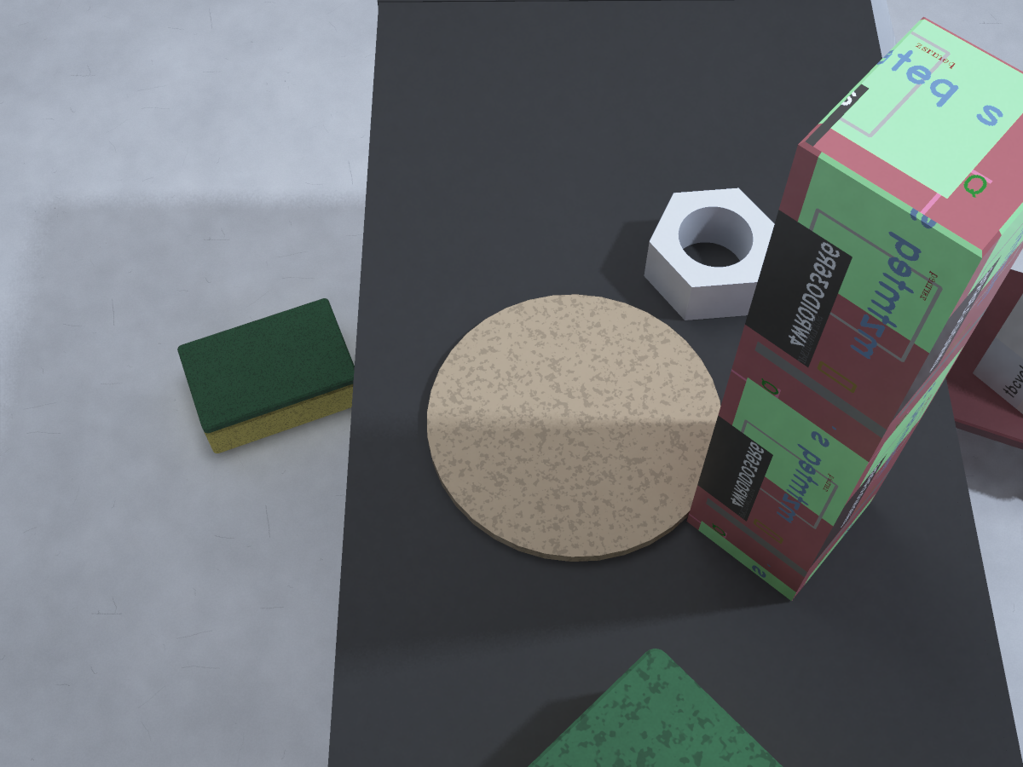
The box near (864, 298) is how far from the camera (cm)? Just the number.

25.2

Give me the difference in range between the nut near (714, 226) and the spot at (353, 679), the first being farther. (in cm) Just the number.

6.7

The sponge near (268, 375) vs the coaster near (572, 427): is the first one nearer the camera? Reply YES or NO.

NO

